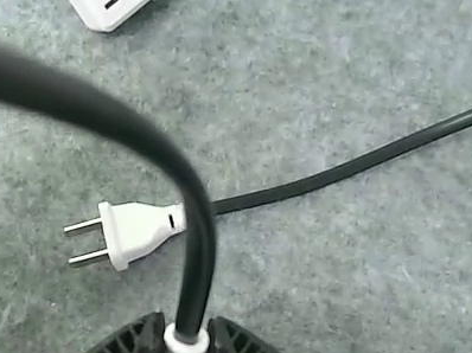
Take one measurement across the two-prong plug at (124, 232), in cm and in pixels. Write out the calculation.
Actual size ≈ 2.6 cm
Edges: (123, 269), (125, 203)
Apparent size = √((125 − 123)² + (269 − 203)²) = 66 px
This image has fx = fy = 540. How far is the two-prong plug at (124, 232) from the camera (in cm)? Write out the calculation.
Depth = focal length × actual size / apparent size = 540 × 2.6 / 66 = 21.3 cm
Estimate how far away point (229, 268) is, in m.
0.21
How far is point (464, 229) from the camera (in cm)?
20.4
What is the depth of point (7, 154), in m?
0.25
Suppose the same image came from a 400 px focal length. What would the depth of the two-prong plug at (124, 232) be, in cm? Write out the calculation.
Depth = focal length × actual size / apparent size = 400 × 2.6 / 66 = 15.8 cm
